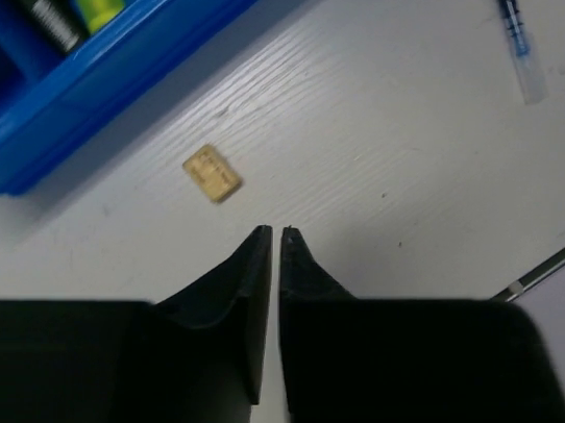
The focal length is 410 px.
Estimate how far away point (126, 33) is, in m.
0.19
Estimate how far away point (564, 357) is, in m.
0.28
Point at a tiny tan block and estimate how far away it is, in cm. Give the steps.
Position in the image: (213, 173)
Edge pixels: (198, 186), (227, 161)
Size in the image = √((227 - 198)² + (186 - 161)²) = 38 px
Physical size ≈ 2.4 cm
Depth = focal length · physical size / size in the image = 410 · 2.4 / 38 = 25.9 cm
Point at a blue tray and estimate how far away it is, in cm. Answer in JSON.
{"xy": [175, 14], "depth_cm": 20.4}
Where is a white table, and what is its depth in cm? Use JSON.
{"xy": [383, 144], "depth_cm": 27.2}
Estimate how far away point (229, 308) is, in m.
0.07
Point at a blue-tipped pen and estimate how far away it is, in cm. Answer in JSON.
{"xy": [508, 14], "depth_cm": 26.1}
